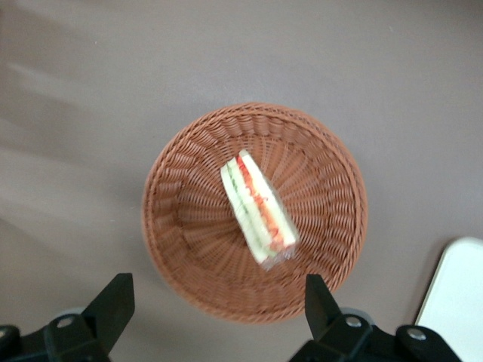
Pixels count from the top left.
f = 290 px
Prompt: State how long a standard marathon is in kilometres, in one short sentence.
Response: A standard marathon is about 42.2 kilometres long.

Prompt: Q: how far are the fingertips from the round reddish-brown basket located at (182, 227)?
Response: ~27.2 cm

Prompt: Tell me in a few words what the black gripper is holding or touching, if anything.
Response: Nothing

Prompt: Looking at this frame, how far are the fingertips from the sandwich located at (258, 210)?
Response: ~17.4 cm

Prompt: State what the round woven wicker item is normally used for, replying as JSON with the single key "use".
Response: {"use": "holding or carrying things"}

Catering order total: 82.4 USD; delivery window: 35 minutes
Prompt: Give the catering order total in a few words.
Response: 82.4 USD

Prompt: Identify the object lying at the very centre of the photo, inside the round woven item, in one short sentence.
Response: It is a sandwich that looks wrapped in clear plastic.

